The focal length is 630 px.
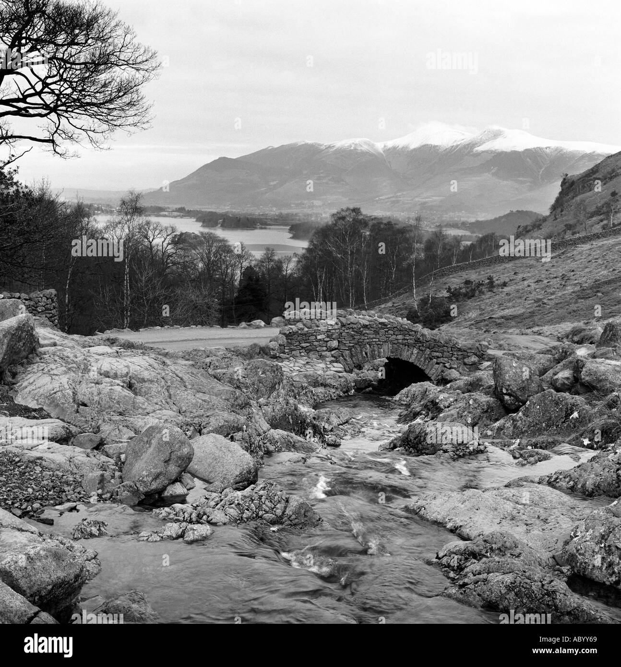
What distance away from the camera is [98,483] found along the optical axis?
8.91 metres

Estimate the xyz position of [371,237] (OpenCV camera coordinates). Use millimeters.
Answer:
(5162, -8077, 52781)

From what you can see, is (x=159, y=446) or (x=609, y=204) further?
(x=609, y=204)

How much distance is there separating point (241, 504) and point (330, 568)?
6.14ft

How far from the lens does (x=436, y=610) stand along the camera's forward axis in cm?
632

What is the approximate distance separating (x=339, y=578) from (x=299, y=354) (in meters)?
15.1

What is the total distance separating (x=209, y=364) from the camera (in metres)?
17.1

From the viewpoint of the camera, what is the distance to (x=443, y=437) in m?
13.1

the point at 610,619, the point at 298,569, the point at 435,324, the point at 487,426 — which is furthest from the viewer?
the point at 435,324

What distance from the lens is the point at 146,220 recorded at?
43750 mm

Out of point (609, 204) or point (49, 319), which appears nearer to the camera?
point (49, 319)

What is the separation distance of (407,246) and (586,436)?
48.2 m

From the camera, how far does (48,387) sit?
11836 millimetres

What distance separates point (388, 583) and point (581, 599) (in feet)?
6.53

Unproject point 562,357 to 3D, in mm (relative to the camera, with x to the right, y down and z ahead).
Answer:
(7080, 680, 17562)

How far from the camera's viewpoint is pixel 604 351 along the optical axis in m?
16.7

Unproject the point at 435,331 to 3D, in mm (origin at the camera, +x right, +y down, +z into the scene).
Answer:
(4645, -80, 23156)

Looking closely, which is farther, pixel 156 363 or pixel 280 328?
pixel 280 328

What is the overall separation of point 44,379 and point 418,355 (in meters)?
13.9

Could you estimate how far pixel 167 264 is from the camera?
132 ft

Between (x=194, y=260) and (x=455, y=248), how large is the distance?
41001 millimetres

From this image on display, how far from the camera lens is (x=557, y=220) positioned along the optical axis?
74.1m

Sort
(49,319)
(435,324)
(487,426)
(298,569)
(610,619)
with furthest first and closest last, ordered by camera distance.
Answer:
(435,324) > (49,319) > (487,426) > (298,569) > (610,619)
